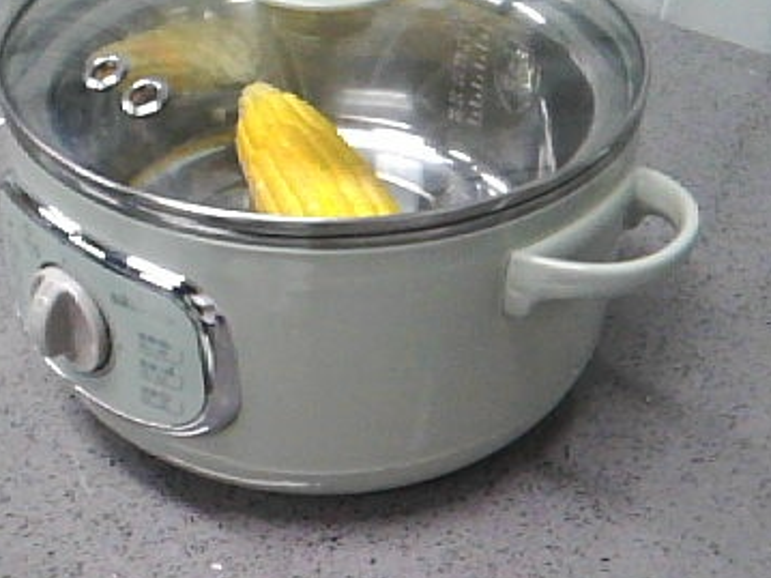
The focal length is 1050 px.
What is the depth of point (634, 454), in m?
0.443
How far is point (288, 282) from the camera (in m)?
0.326
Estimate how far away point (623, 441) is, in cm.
44.8
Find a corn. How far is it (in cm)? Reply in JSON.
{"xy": [299, 168], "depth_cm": 42.6}
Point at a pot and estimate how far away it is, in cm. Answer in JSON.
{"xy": [286, 353], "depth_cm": 34.4}
